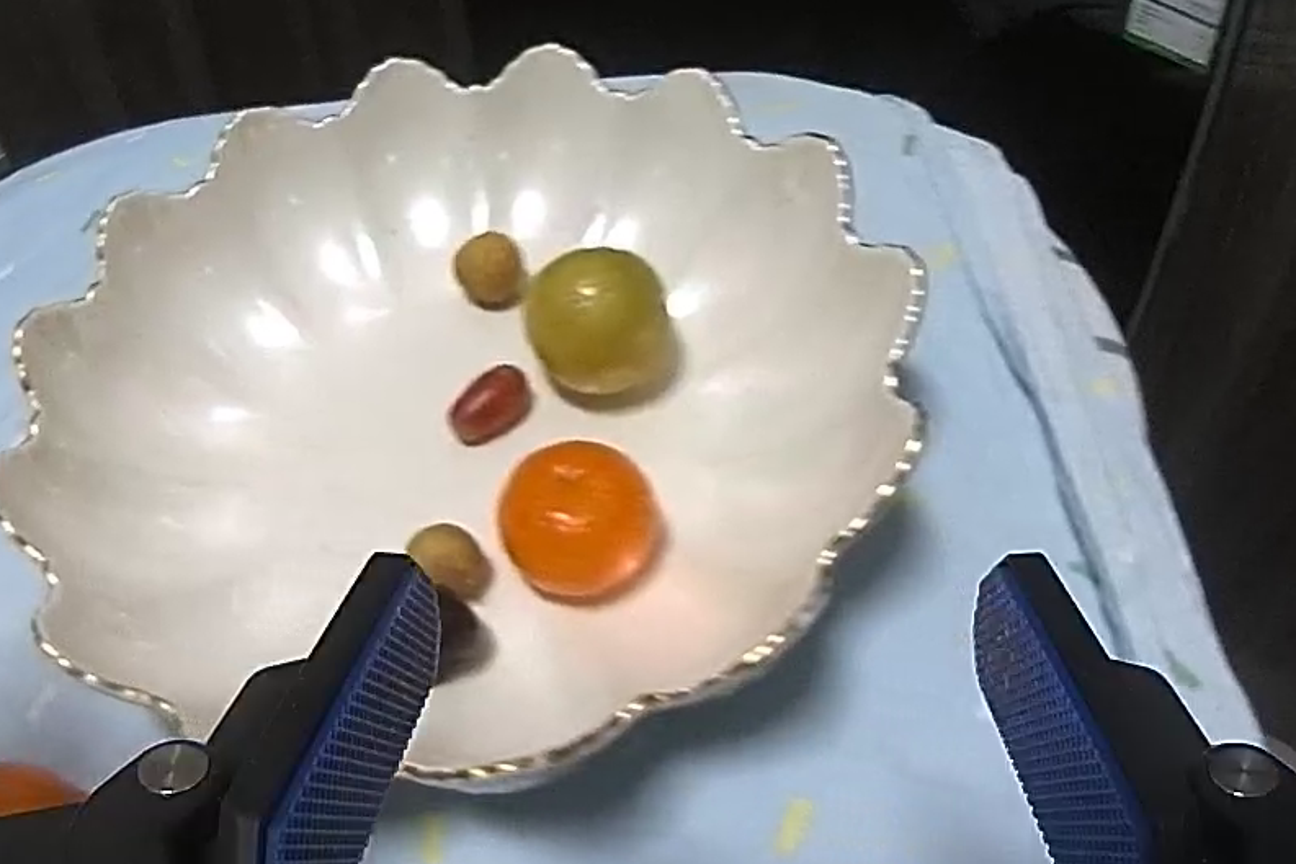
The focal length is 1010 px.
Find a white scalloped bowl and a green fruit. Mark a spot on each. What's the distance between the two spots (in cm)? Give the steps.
White scalloped bowl: at (234, 414), depth ~ 32.8 cm
Green fruit: at (597, 324), depth ~ 30.9 cm
Offset across the image ~ 13.8 cm
Depth offset = 32.8 - 30.9 = 1.9 cm
Distance = sqrt(offset across the image**2 + depth offset**2) = sqrt(13.8**2 + 1.9**2) = 13.9 cm
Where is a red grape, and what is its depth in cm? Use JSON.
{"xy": [491, 405], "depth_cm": 31.8}
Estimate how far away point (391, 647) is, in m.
0.094
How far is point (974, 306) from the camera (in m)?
0.364
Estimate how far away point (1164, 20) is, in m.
0.411
